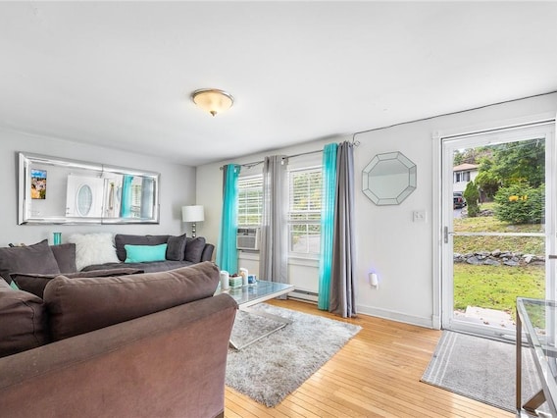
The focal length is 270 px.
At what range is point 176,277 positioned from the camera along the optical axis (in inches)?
48.0

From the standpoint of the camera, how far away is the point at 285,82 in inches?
87.2

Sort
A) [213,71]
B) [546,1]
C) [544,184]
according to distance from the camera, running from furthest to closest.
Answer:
[544,184]
[213,71]
[546,1]

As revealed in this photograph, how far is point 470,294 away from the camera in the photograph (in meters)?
2.84

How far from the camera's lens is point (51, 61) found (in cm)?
192

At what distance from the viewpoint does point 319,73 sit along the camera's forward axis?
2.06 metres

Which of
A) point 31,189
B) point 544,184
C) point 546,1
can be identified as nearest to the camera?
point 546,1

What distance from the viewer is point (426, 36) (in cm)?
165

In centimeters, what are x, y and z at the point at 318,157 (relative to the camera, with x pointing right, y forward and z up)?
(56, 378, 72)

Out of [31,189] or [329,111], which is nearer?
[329,111]

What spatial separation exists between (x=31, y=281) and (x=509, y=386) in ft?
9.31

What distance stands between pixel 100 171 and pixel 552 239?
5.51m

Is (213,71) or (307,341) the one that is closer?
(213,71)

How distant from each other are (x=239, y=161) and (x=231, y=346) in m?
3.14

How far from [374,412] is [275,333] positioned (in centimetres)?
125

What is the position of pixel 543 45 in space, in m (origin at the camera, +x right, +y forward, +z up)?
(1.71, 1.72, 1.05)

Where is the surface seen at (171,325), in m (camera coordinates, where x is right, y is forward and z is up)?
(-0.41, 1.03, -0.44)

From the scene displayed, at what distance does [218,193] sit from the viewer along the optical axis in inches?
202

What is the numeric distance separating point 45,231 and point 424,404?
4621 mm

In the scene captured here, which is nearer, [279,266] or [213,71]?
[213,71]

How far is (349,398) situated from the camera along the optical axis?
5.75 feet

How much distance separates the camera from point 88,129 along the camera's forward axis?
3.35 meters

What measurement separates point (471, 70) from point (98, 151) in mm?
4718
